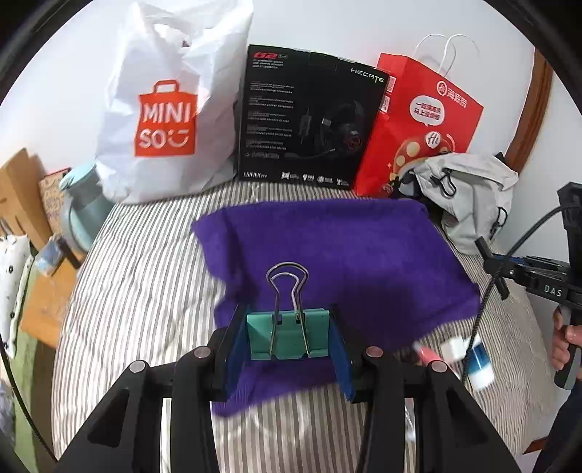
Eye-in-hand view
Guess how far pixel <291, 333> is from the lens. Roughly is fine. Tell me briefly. In camera coordinates, pixel <291, 333> has a depth of 0.11 m.
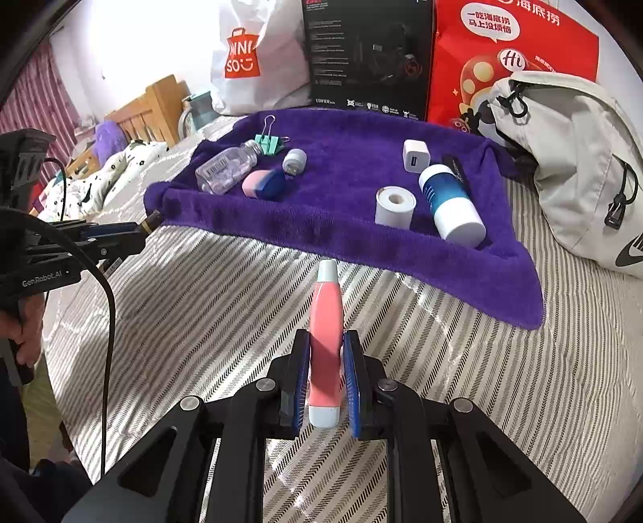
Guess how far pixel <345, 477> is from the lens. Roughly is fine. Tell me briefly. In camera coordinates, pixel <345, 477> has a depth of 0.10 m.
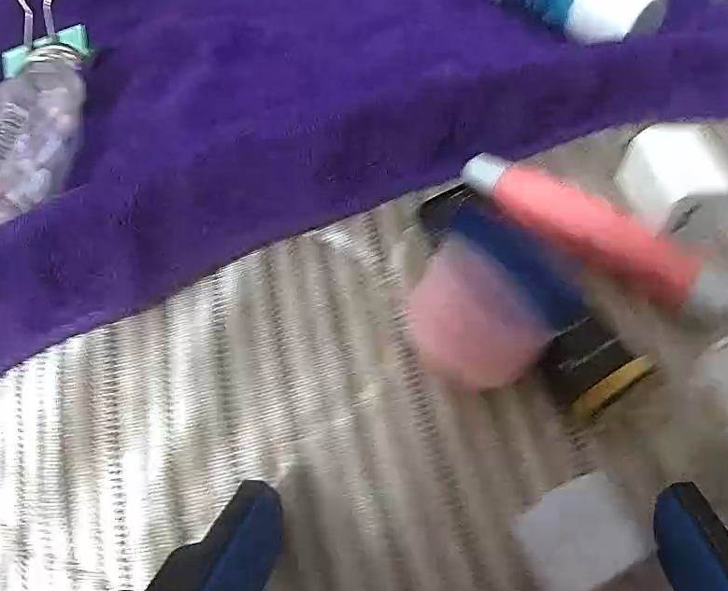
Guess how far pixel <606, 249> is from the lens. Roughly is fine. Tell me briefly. In camera coordinates, pixel <606, 249> has a depth of 0.15 m.
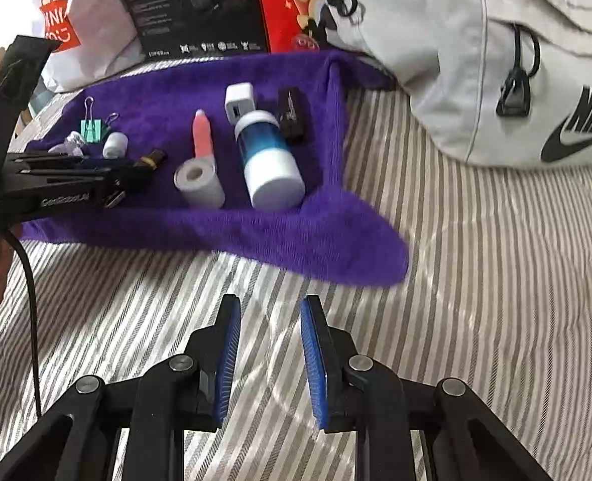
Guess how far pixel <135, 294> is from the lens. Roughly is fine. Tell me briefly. In camera coordinates, pixel <135, 294> has a depth of 0.19 m.
